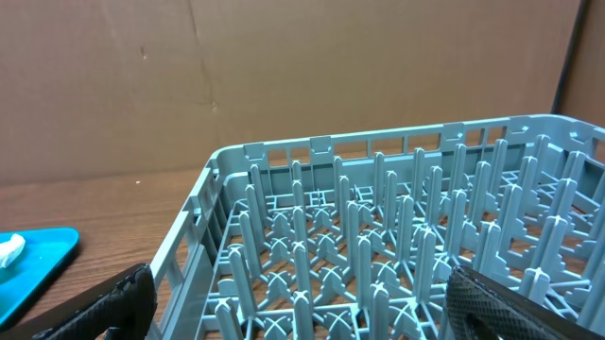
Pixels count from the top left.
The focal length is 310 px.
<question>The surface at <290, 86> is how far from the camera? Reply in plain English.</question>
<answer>As far as I can tell, the surface at <290, 86> is 57.3 cm from the camera.</answer>
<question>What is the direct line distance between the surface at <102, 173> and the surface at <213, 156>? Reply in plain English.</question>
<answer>The distance of the surface at <102, 173> from the surface at <213, 156> is about 37.7 cm.</answer>
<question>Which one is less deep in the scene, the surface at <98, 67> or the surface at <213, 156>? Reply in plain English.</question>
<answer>Checking the surface at <98, 67> against the surface at <213, 156>, the one with less depth is the surface at <213, 156>.</answer>
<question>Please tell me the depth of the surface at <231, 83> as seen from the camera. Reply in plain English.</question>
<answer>Relative to the camera, the surface at <231, 83> sits at a depth of 56.8 cm.</answer>
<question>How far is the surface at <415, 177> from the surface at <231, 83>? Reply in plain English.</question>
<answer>The real-world distance between the surface at <415, 177> and the surface at <231, 83> is approximately 36.3 cm.</answer>
